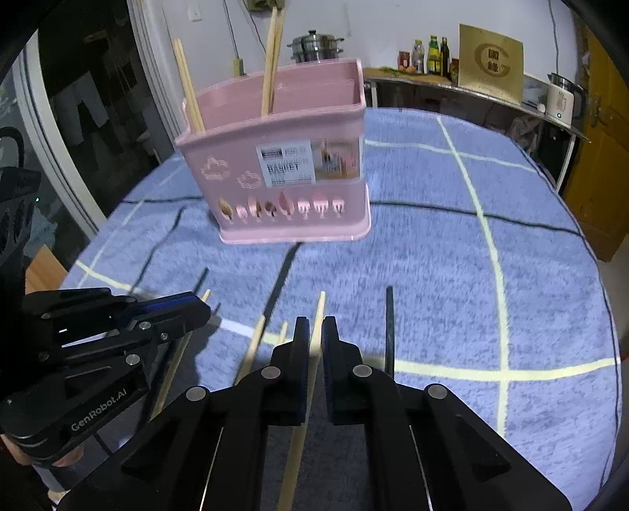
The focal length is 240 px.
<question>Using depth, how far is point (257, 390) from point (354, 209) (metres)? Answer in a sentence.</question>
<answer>The vector from point (257, 390) to point (354, 209) has a length of 0.153 metres.</answer>
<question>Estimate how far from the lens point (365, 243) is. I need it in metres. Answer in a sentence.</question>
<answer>Point (365, 243) is at a depth of 0.194 metres.</answer>
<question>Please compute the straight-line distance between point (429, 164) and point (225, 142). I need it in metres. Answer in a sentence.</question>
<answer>The segment joining point (429, 164) and point (225, 142) has a length of 0.246 metres.</answer>
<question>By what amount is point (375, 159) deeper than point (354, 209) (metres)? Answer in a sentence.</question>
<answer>Along the optical axis, point (375, 159) is offset behind point (354, 209) by 0.100 metres.</answer>
